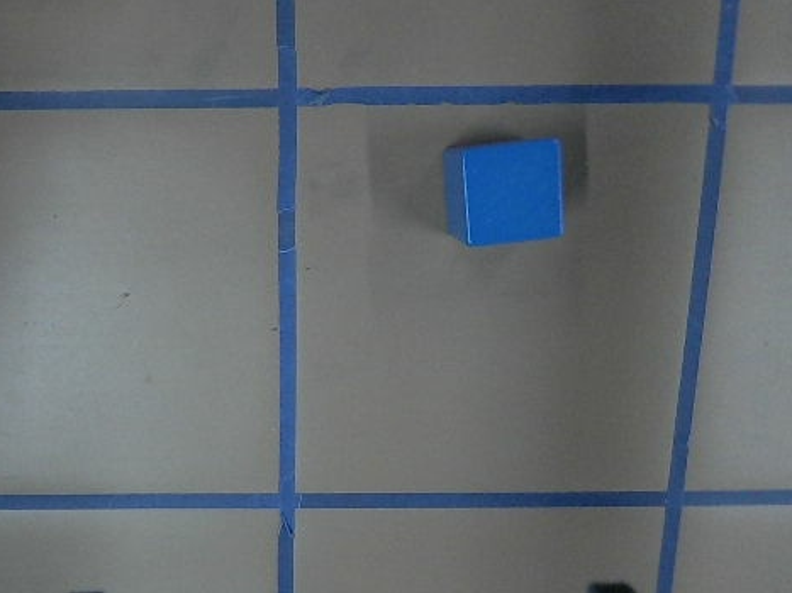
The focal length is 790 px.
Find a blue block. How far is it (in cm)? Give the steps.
Pixel: (504, 187)
Opposite edges: (447, 197), (562, 188)
Apparent size = sqrt((562 - 447)^2 + (197 - 188)^2) = 115 px
True size: about 5.7 cm
Depth = focal length * true size / apparent size = 790 * 5.7 / 115 = 39.2 cm
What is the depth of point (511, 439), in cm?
47.3
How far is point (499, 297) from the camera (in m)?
0.453
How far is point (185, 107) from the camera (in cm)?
42.9
